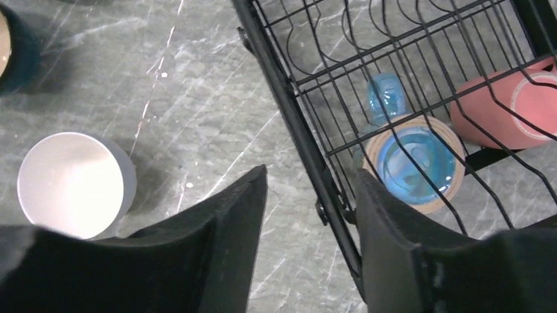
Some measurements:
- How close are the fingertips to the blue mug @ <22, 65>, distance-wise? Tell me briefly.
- About 40.5 centimeters straight-line.
